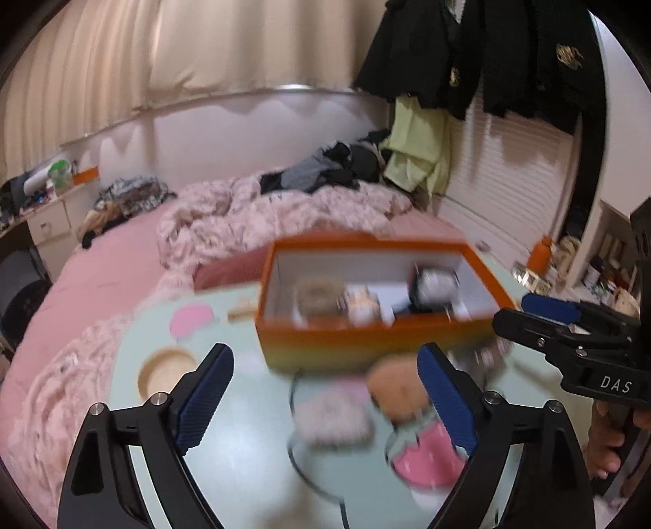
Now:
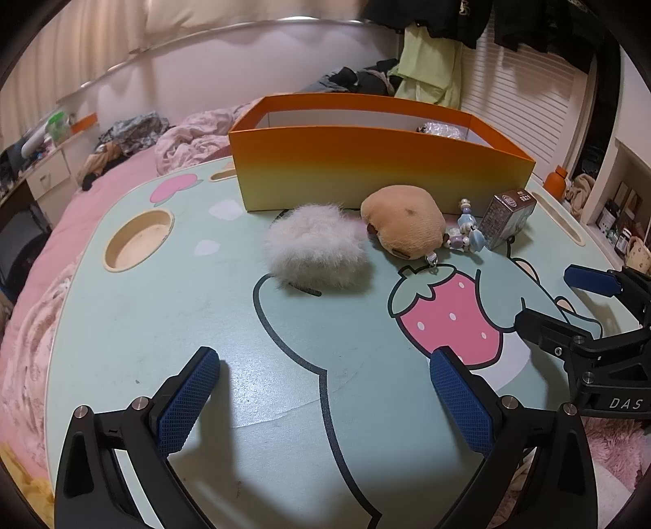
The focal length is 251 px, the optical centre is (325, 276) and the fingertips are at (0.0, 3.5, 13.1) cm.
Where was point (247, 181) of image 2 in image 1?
[270, 353]
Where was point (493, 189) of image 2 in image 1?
[475, 340]
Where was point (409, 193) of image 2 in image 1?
[404, 374]
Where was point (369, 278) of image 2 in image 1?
[372, 439]
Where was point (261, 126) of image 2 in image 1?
[274, 283]
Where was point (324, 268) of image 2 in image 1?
[341, 443]
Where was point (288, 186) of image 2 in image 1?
[304, 358]
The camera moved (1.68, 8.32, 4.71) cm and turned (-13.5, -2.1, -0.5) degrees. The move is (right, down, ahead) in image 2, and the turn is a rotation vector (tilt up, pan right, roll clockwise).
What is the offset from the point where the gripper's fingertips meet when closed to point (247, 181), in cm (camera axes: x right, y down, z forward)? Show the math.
In image 1: (270, 353)
Lens distortion: too large to triangulate
Depth by eye ≈ 16.0 cm
Right of the camera ≈ -5.4 cm
Down from the camera ≈ -6.6 cm
From the fingertips = (right, down, depth) - fingertips = (-5.4, -6.6, 16.0) - (0.0, 3.5, 13.1) = (-5.4, -10.1, 2.9) cm
Is that point where the fingertips would close? no
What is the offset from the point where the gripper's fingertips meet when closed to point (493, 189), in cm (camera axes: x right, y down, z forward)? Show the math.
In image 1: (475, 340)
Lens distortion: too large to triangulate
Depth by eye ≈ 15.8 cm
Right of the camera ≈ 13.4 cm
Down from the camera ≈ -6.9 cm
From the fingertips = (right, down, depth) - fingertips = (13.4, -6.9, 15.8) - (0.0, 3.5, 13.1) = (13.4, -10.4, 2.7) cm
Is that point where the fingertips would close? no
